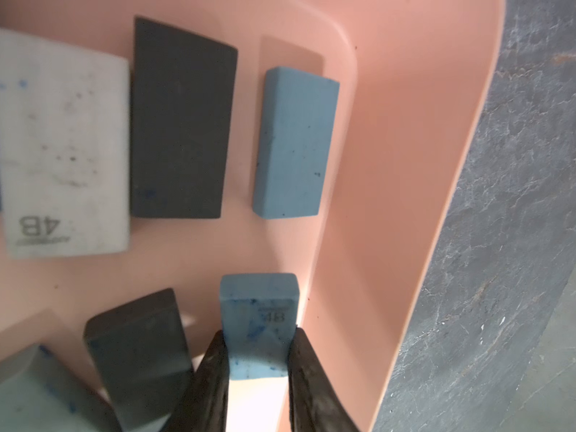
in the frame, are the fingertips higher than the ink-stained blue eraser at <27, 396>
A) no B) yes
B
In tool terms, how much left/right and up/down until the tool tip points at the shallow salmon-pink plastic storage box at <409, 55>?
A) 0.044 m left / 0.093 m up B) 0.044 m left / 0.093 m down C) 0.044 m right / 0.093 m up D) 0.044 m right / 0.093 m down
C
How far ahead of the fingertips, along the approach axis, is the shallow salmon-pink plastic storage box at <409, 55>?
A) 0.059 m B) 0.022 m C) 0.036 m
B
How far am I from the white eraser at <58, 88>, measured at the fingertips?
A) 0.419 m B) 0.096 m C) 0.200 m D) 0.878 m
B
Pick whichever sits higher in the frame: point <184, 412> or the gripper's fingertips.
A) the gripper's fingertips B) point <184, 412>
A
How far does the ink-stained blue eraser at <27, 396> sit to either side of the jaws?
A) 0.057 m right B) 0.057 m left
B
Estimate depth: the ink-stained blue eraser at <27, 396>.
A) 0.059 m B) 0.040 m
A
